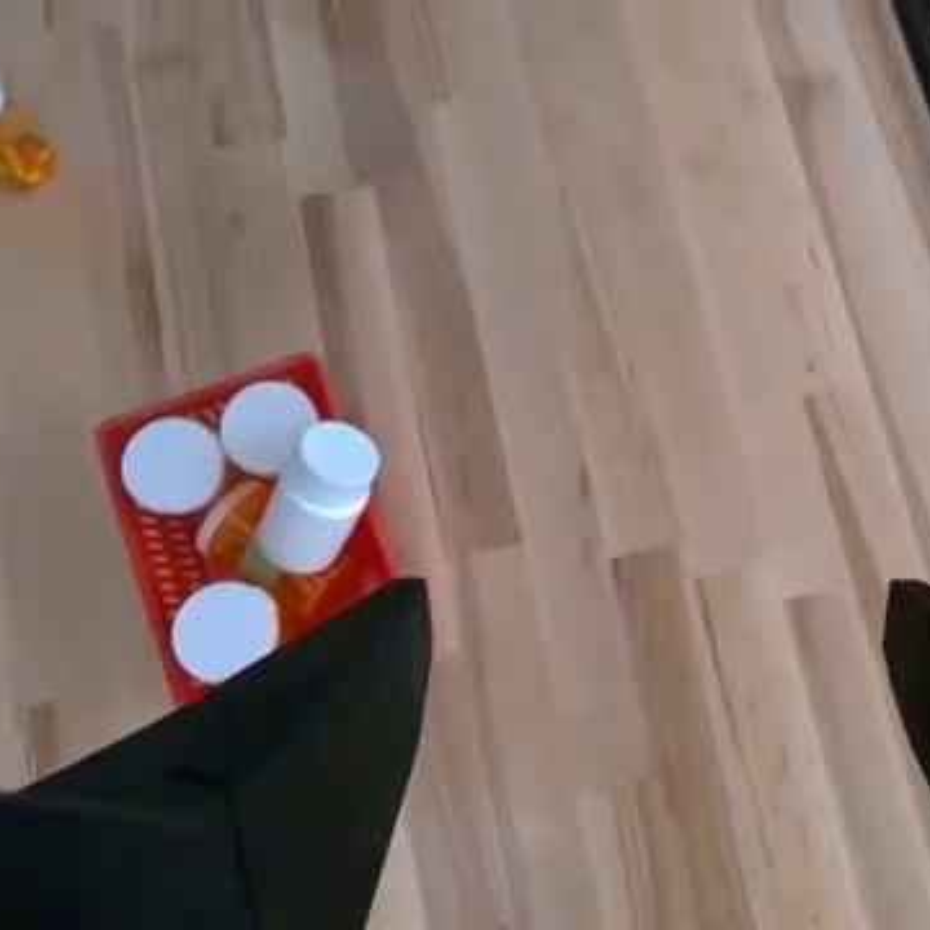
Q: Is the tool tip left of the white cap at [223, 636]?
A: no
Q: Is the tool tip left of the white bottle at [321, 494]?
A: no
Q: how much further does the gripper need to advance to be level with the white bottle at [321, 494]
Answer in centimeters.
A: 25
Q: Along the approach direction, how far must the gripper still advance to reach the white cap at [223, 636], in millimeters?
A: 227
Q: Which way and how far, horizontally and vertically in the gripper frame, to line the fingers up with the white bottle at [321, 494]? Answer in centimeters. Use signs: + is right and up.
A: [-13, -9]
